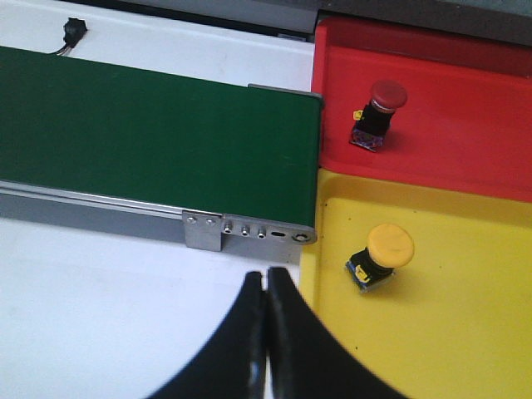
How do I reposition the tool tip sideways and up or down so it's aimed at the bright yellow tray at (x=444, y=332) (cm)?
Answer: right: 15.7 / down: 17.7
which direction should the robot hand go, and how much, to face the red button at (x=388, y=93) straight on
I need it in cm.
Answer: right: 12.0 / up: 1.7
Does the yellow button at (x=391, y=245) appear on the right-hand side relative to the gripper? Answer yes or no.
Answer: yes
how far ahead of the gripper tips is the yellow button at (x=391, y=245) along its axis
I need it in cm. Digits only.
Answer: 19.4
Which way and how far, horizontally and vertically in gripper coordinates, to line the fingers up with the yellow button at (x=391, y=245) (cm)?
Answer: right: 9.7 / down: 8.6
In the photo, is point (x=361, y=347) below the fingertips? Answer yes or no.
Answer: yes
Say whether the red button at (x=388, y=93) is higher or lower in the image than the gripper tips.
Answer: higher
